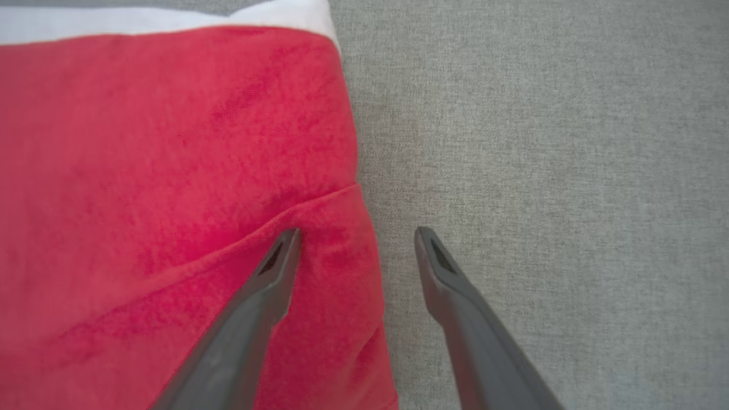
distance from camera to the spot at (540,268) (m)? Looks like 0.114 m.
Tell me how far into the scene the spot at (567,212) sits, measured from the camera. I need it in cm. 11.7 cm.
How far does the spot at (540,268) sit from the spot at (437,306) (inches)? 2.4 in
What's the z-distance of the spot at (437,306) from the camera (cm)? Estimated at 8.0 cm.
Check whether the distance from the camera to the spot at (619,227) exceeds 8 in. no
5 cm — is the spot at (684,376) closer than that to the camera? no
